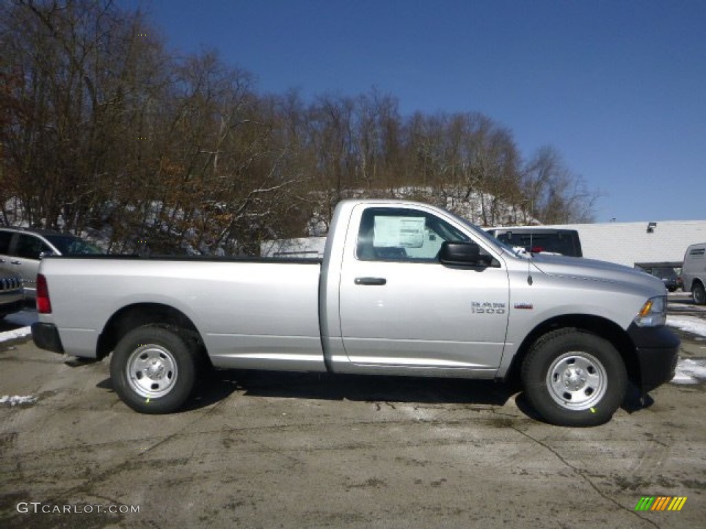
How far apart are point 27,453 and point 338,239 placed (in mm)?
3001

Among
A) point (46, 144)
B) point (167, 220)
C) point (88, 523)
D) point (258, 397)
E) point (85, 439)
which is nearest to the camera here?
point (88, 523)

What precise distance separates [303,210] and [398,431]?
22437 millimetres

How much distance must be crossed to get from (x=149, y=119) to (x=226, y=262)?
1806cm

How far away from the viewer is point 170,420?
4.78 meters

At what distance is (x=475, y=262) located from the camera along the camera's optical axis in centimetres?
452

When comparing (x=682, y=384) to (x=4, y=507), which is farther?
(x=682, y=384)

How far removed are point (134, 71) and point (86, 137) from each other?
357cm

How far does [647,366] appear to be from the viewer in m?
4.50

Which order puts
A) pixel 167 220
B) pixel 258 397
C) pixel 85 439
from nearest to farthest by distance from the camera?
pixel 85 439
pixel 258 397
pixel 167 220

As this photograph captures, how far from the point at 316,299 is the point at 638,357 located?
278 cm

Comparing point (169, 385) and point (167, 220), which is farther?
point (167, 220)

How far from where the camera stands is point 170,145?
2052 cm

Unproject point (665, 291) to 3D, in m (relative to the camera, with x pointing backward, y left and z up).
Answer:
(-4.87, -2.86, -0.24)

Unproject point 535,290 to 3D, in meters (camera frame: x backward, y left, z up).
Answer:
(-4.52, -1.55, -0.22)

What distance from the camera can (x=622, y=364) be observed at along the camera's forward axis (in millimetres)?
4535

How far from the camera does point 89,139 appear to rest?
18.1 m

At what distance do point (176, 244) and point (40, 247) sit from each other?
9.24 meters

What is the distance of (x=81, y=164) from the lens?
701 inches

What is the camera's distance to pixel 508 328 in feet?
14.9

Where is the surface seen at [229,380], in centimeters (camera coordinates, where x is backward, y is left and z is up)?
(-603, 140, -131)

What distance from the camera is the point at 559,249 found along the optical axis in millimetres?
11820

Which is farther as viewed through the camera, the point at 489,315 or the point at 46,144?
the point at 46,144
